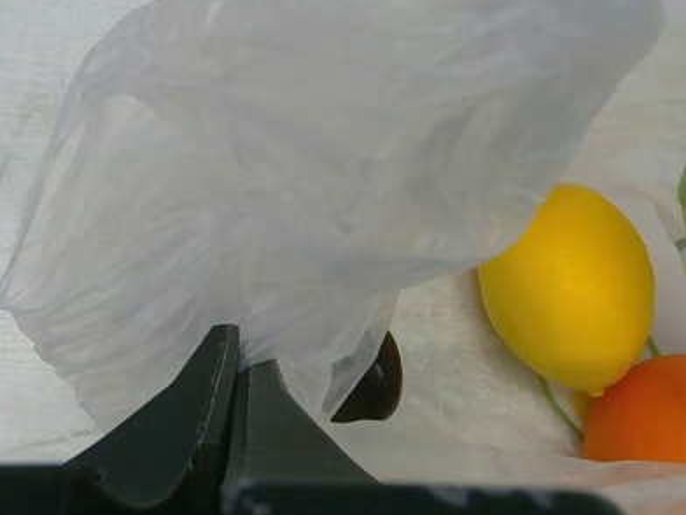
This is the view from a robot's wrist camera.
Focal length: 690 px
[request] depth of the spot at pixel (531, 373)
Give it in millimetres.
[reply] 329 millimetres
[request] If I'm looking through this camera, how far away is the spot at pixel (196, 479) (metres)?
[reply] 0.071 metres
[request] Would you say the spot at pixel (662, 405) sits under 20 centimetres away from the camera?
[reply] No
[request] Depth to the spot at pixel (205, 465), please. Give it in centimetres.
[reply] 7.7 centimetres
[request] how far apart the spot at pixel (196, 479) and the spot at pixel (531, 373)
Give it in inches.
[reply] 11.0 inches
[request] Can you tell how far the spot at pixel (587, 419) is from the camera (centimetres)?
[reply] 32.1 centimetres
